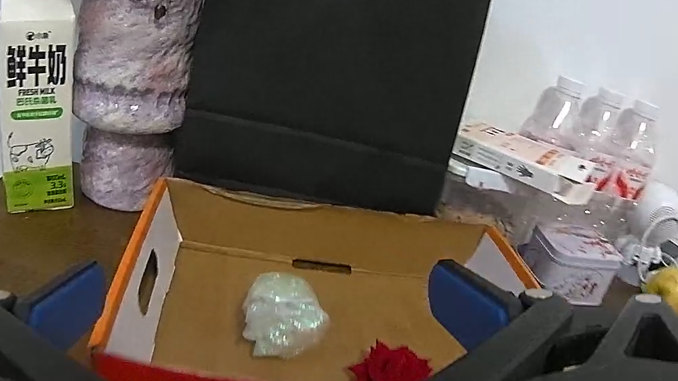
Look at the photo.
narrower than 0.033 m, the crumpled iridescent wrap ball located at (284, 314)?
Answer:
No
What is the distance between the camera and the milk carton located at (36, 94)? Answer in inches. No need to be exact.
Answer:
The milk carton located at (36, 94) sits about 18 in away.
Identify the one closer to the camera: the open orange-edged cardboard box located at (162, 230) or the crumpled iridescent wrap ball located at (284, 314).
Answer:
The closer one is the crumpled iridescent wrap ball.
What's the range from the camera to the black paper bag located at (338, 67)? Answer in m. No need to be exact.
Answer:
Somewhere near 0.45 m.
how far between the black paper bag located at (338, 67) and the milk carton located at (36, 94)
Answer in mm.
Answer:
Roughly 286 mm.
